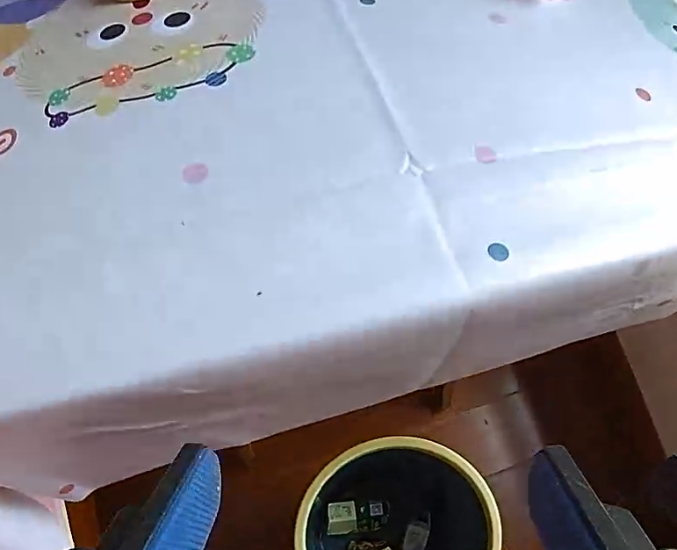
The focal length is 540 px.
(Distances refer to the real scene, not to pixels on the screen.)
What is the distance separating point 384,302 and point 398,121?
0.11 metres

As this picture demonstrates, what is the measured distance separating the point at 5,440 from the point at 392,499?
615 millimetres

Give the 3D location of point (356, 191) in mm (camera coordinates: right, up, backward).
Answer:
(9, 43, -275)

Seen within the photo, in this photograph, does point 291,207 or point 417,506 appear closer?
point 291,207

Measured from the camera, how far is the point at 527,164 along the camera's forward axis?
29.2 centimetres

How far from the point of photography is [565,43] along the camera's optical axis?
13.85 inches

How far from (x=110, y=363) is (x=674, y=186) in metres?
0.34

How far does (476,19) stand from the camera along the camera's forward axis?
354mm

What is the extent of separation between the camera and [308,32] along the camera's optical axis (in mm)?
333

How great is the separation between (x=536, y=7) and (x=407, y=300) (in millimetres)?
283

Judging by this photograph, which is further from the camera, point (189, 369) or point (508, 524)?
point (508, 524)

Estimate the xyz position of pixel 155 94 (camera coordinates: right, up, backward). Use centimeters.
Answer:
(-11.1, 11.0, -30.2)

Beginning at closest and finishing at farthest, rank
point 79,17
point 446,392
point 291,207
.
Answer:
point 291,207 → point 79,17 → point 446,392

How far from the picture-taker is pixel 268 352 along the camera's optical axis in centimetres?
23.8

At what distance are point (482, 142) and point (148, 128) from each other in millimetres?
190

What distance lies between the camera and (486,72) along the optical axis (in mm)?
326

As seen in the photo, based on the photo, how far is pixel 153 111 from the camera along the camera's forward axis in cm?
29.6

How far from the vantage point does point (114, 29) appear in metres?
0.33

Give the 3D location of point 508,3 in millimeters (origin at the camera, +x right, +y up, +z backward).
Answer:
(128, 214, -369)

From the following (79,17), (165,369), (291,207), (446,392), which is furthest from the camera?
(446,392)

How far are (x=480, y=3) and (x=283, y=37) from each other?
0.15m

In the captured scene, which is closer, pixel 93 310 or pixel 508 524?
pixel 93 310

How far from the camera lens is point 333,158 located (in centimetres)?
28.5
